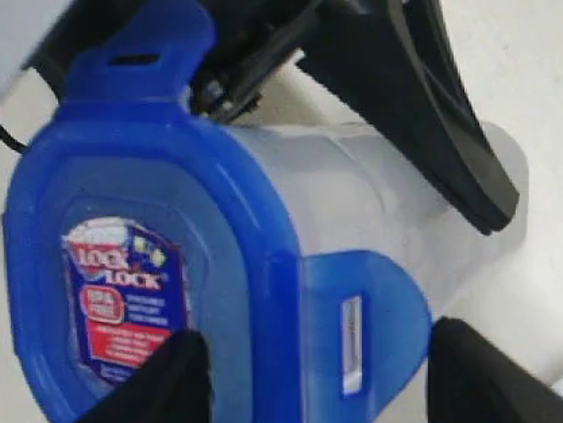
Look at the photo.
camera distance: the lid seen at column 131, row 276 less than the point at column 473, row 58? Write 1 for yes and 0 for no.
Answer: 1
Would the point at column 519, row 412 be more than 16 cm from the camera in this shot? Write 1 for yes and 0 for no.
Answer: 0
